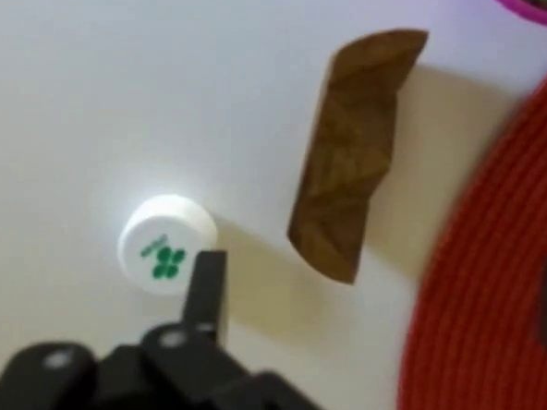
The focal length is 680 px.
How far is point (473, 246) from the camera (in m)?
0.214
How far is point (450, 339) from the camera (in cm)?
22.5
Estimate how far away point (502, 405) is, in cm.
23.2
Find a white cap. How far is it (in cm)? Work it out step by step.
Position in the image: (168, 234)
Endpoints: (138, 285), (191, 200)
Apparent size = sqrt((191 - 138)**2 + (285 - 200)**2) = 100 px
Actual size ~ 3.1 cm
Depth = focal length * actual size / apparent size = 680 * 3.1 / 100 = 21.1 cm
